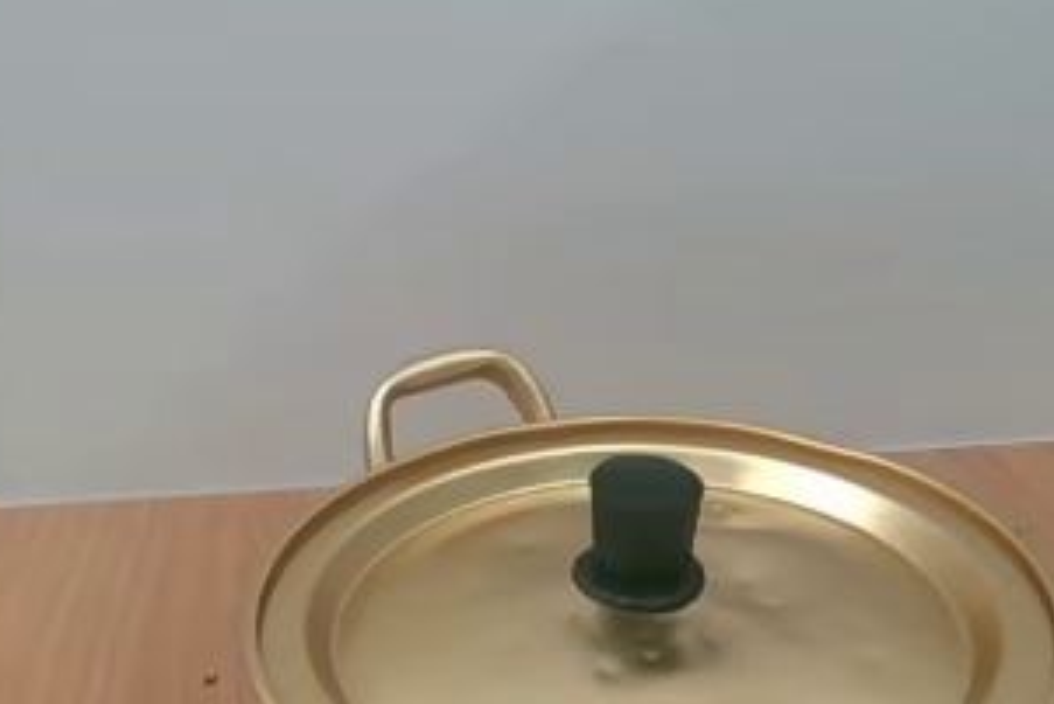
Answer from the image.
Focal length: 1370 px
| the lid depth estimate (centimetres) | 27.0 |
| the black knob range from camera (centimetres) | 27.7 |
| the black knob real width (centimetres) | 2.0 |
